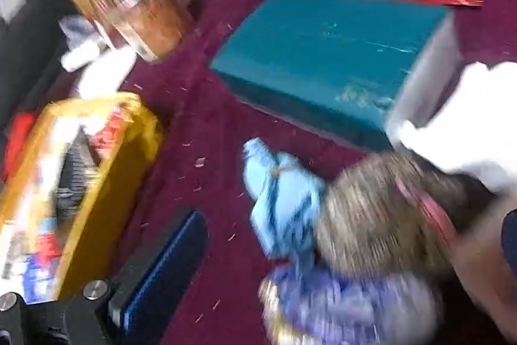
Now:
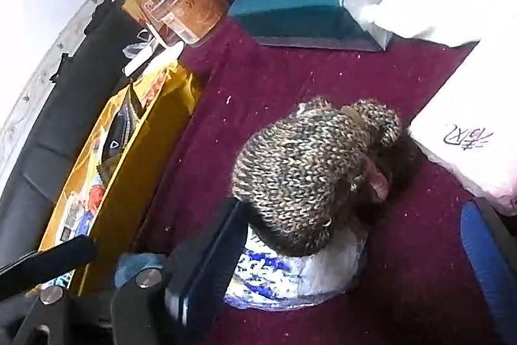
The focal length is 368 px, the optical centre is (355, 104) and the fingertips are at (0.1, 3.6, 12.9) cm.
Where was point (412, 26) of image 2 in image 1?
[451, 160]
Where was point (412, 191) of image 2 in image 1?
[441, 334]
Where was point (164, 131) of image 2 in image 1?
[125, 187]
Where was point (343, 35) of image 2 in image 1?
[364, 145]
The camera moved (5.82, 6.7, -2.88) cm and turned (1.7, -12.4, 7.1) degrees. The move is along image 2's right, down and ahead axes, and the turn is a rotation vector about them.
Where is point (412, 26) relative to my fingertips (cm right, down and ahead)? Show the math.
Same point in image 1: (451, 160)
Lens distortion: small
With the camera's turn undone = (451, 160) rotated by (-1.7, 12.4, -7.1) degrees = (551, 158)
Shift in x = 551 - 412 = 139 px
Pixels from centre = 551 - 355 = 196 px
Depth = (focal length * move right - pixels from centre * move ahead) / shift = (368 * 5.82 - 196 * (-2.88)) / 139 = (2141.76 - (-564.48)) / 139 = 2706.24 / 139 = 19.5 cm
Right of the camera = (x - centre x) * depth / focal length = (412 - 355) * 19.5 / 368 = 3.0 cm
Down from the camera = (y - centre y) * depth / focal length = (26 - 104) * 19.5 / 368 = -4.1 cm
From the fingertips = (right, down, depth) - fingertips = (3.0, -4.1, 19.5) - (0.1, 3.6, 12.9) = (2.9, -7.7, 6.6) cm
Would closing now pinch that exact spot? no
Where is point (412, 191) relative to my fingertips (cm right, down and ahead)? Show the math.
Same point in image 1: (441, 334)
Lens distortion: too large to triangulate
Depth by eye ≈ 15.7 cm
Right of the camera = (x - centre x) * depth / focal length = (412 - 355) * 15.7 / 368 = 2.4 cm
Down from the camera = (y - centre y) * depth / focal length = (191 - 104) * 15.7 / 368 = 3.7 cm
From the fingertips = (right, down, depth) - fingertips = (2.4, 3.7, 15.7) - (0.1, 3.6, 12.9) = (2.3, 0.1, 2.8) cm
Would closing now pinch that exact spot? no
